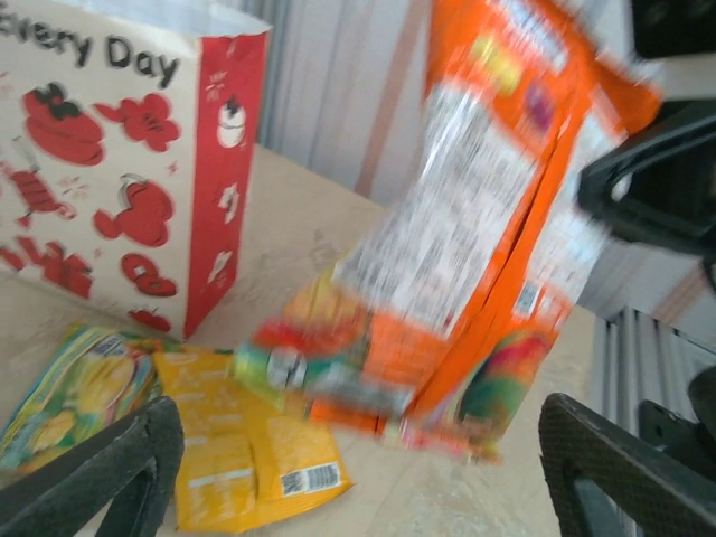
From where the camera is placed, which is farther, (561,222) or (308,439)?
(308,439)

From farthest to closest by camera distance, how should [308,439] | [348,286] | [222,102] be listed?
[308,439] > [222,102] > [348,286]

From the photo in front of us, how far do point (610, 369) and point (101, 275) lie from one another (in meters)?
0.579

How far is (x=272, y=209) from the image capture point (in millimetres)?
630

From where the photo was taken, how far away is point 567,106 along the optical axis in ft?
0.453

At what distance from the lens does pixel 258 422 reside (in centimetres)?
34.0

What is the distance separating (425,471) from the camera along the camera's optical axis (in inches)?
14.48

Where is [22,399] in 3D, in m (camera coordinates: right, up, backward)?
(-0.238, -0.097, -0.311)

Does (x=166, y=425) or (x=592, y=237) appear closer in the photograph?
(x=166, y=425)

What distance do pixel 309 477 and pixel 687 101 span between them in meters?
0.324

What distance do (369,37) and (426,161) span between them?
662mm

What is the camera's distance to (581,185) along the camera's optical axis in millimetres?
157

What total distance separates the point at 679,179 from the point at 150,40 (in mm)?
288

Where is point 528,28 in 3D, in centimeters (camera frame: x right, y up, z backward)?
(5.0, 6.8, -12.4)

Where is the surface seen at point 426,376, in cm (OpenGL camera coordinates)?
(2.3, -3.5, -13.7)

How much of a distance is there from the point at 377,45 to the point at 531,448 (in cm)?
60.1

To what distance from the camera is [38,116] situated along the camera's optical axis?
29.3 cm

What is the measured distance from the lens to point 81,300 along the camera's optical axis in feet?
1.322

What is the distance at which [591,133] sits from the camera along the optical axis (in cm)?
15.3

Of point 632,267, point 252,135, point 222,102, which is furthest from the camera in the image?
point 632,267

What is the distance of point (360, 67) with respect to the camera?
71.0 cm

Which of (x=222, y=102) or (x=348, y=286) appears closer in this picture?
(x=348, y=286)

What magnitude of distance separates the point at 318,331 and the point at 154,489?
0.051m
